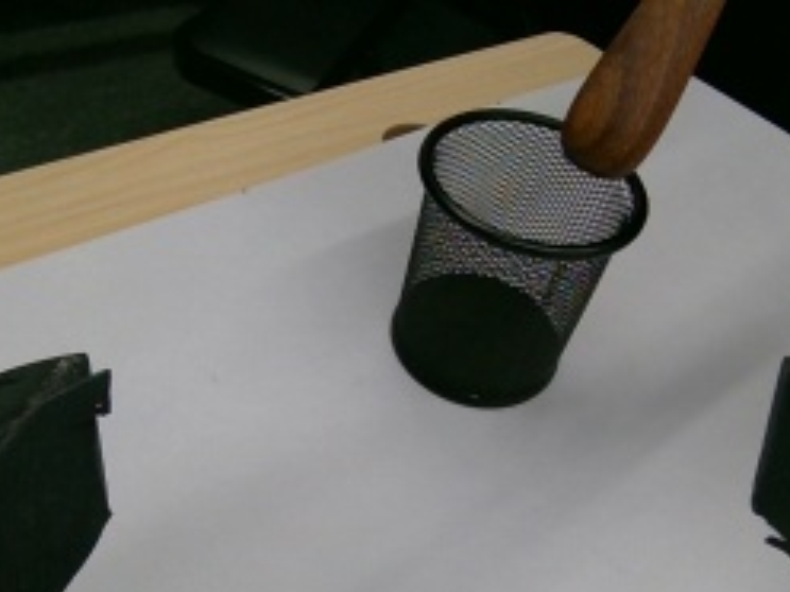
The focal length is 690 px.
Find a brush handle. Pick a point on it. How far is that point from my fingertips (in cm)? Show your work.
Where the fingertips would meet: pixel (446, 394), depth ≈ 11.2 cm
Brush handle: pixel (625, 100), depth ≈ 21.5 cm
Ahead = object depth - fingertip depth = 21.5 - 11.2 = 10.3 cm
Right of the fingertips ≈ 6.5 cm
Down from the fingertips ≈ -9.0 cm
Total distance = √(ahead² + right² + down²) = √(10.3² + 6.5² + (-9.0)²) = 15.1 cm
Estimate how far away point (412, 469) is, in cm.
29.3
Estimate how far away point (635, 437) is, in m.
0.320
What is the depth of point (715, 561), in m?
0.285
